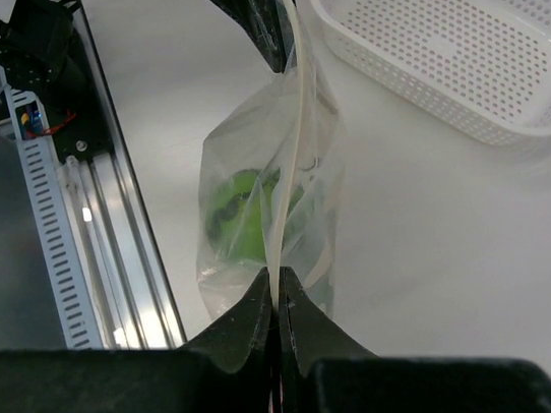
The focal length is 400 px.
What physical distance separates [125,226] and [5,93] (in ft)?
0.860

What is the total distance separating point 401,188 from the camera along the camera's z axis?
1.617 ft

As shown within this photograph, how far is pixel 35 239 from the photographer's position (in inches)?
19.51

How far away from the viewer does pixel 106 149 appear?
1.686 ft

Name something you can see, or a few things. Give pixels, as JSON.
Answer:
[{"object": "green ball", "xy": [237, 218]}, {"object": "bag", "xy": [266, 213]}, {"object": "zip strip", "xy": [295, 158]}]

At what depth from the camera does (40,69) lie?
42.9 centimetres

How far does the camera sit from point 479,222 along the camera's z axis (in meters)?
0.478

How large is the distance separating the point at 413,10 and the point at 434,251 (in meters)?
0.341

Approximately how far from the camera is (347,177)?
1.641 feet

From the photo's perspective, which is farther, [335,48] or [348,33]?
[335,48]

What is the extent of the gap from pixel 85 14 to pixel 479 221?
606 millimetres

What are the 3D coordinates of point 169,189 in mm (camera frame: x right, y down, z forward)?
(-133, -21, 505)

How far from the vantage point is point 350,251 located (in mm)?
474

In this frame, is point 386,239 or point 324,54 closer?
point 386,239

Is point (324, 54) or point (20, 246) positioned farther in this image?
point (324, 54)

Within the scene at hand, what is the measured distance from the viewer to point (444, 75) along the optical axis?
1.740 ft

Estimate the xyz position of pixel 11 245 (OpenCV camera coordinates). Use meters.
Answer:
(-0.326, 0.049, 0.495)

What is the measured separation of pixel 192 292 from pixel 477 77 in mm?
462
